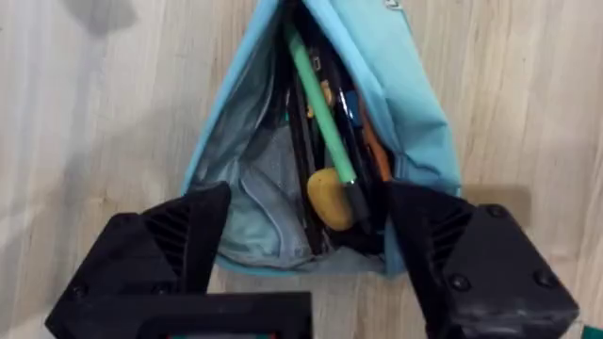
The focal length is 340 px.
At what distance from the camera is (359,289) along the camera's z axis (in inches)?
9.75

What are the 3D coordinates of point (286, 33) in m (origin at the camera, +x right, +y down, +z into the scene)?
(-0.012, -0.084, 0.220)

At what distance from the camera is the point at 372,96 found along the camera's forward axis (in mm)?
190

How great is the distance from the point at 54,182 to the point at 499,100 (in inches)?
13.75

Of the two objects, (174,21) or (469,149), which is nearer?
(469,149)

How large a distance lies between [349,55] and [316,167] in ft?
0.243

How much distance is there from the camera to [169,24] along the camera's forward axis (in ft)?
0.887

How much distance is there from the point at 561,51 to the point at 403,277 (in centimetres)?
18.6

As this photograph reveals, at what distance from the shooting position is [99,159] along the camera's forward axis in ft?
0.916

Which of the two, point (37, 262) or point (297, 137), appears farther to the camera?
point (37, 262)

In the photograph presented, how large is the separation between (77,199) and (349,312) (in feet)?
0.767

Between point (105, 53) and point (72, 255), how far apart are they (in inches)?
6.62

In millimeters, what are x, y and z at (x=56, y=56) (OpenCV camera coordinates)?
(-207, -89, 285)

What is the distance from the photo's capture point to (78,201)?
0.282 m

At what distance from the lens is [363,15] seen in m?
0.193

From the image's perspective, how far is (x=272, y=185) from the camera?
0.242m

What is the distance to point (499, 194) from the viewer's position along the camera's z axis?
23.4 cm

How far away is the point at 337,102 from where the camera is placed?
0.215 m

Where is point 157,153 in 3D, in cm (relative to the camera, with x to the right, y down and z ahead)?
(-11.6, -0.8, 27.2)

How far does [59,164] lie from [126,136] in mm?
65
